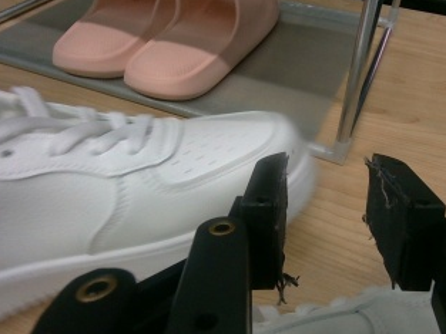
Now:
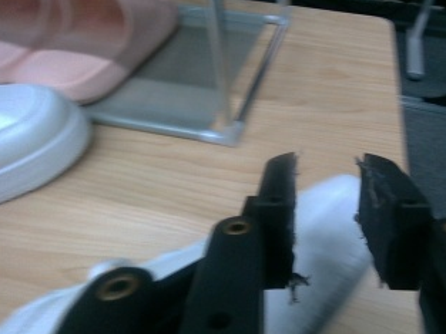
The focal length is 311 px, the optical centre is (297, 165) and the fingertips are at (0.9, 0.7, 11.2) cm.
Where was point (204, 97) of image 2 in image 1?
[307, 103]
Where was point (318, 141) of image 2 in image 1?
[435, 169]
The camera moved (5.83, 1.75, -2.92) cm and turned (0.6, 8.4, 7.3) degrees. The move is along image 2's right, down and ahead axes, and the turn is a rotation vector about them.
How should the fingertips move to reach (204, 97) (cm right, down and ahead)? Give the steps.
In image 1: (307, 103)
Lens distortion: small
Without the rotation = (307, 103) rotated by (-0.6, -8.4, -7.3) degrees = (254, 108)
Shift in x = 254 - 204 = 50 px
Pixels from centre = 254 - 297 = -43 px
Depth = (focal length * move right - pixels from centre * move ahead) / shift = (311 * 5.83 - (-43) * (-2.92)) / 50 = (1813.13 - 125.56) / 50 = 1687.57 / 50 = 33.8 cm
Right of the camera: about -10.2 cm
Down from the camera: about -7.5 cm
Offset = (right, down, depth) - fingertips = (-10.2, -7.5, 33.8) - (0.9, 0.7, 11.2) = (-11.1, -8.2, 22.6) cm
Would the fingertips close on that exact spot? no
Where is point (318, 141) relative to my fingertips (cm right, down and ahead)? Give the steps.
In image 1: (435, 169)
Lens distortion: small
Without the rotation = (435, 169) rotated by (-0.6, -8.4, -7.3) degrees = (383, 158)
Shift in x = 383 - 318 = 65 px
Pixels from centre = 383 - 297 = 86 px
Depth = (focal length * move right - pixels from centre * move ahead) / shift = (311 * 5.83 - 86 * (-2.92)) / 65 = (1813.13 - (-251.12)) / 65 = 2064.25 / 65 = 31.8 cm
Right of the camera = (x - centre x) * depth / focal length = (318 - 297) * 31.8 / 311 = 2.1 cm
Down from the camera = (y - centre y) * depth / focal length = (141 - 165) * 31.8 / 311 = -2.5 cm
Offset = (right, down, depth) - fingertips = (2.1, -2.5, 31.8) - (0.9, 0.7, 11.2) = (1.2, -3.2, 20.6) cm
Would the fingertips close on that exact spot? no
